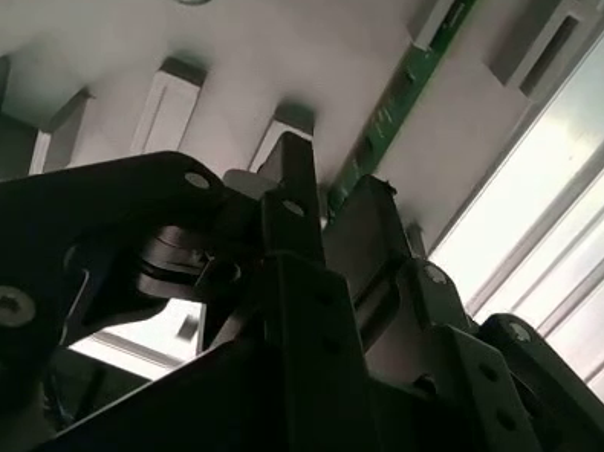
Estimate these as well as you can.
Q1. Tell me which of the green strip at column 410, row 103 and the surface at column 224, row 449 is more distant from the lens. Answer in a sentence.
A1. Between the green strip at column 410, row 103 and the surface at column 224, row 449, the object deeper in the scene is the green strip at column 410, row 103.

Q2. Tell me how far into the scene the surface at column 289, row 3 sits, measured from the camera. Measure in centimetres. Answer in a sentence.
A2. The distance between the camera and the surface at column 289, row 3 comes out to 21.9 cm.

Q3. How much larger is the depth of the surface at column 98, row 115 than that of the surface at column 276, row 397 in centimetres? Answer in a sentence.
A3. Taking the surface at column 276, row 397 as the reference, the surface at column 98, row 115 is farther away by 16.8 cm.

Q4. Which is farther out, the surface at column 581, row 419 or the surface at column 230, row 80? Answer in a sentence.
A4. Of the two, the surface at column 581, row 419 and the surface at column 230, row 80, the farther is the surface at column 230, row 80.

Q5. How far is the surface at column 173, row 119 from where the picture was taken in centimetres? Answer in a sentence.
A5. From the look of it, the surface at column 173, row 119 is 23.6 cm from the camera.

